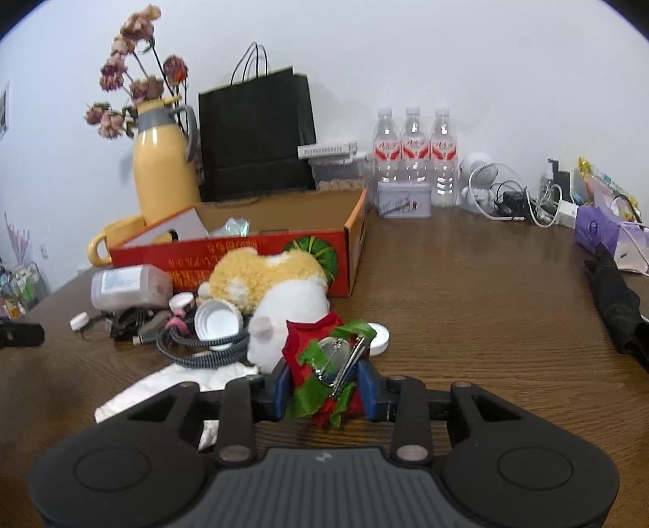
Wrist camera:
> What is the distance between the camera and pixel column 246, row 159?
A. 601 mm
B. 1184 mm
A
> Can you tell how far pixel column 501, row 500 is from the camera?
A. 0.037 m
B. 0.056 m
A
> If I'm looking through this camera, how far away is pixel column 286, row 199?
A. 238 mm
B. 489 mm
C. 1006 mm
B
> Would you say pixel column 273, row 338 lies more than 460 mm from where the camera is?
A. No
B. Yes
A
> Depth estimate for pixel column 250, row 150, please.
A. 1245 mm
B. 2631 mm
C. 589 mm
C
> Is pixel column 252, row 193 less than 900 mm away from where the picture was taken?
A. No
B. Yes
B
